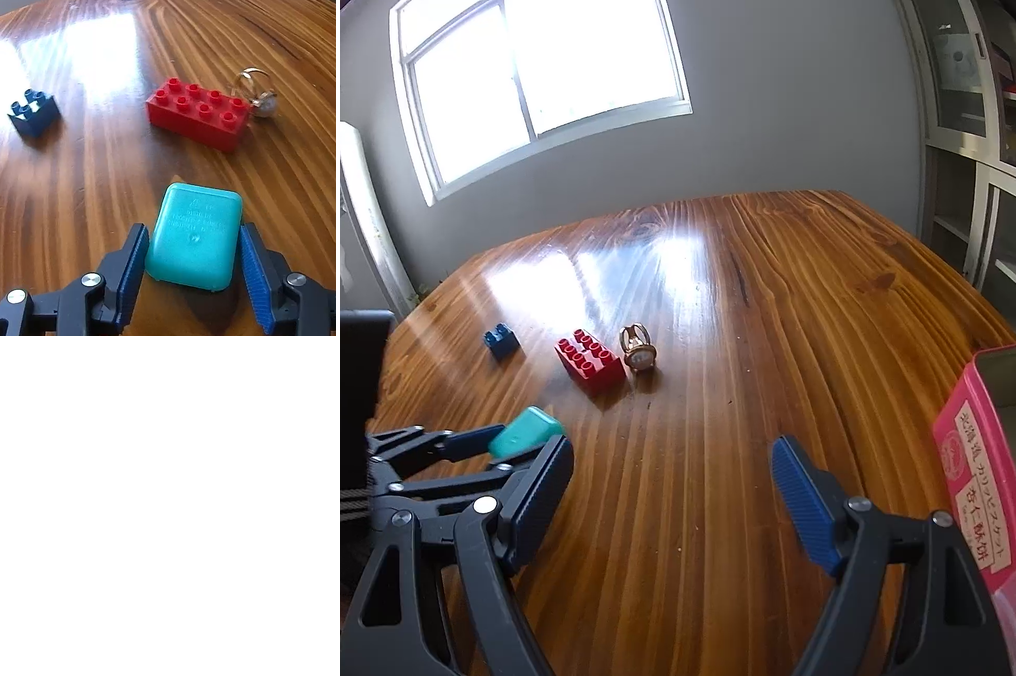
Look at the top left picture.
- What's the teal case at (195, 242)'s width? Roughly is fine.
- 38 millimeters
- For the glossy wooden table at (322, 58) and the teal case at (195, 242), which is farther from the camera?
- the glossy wooden table
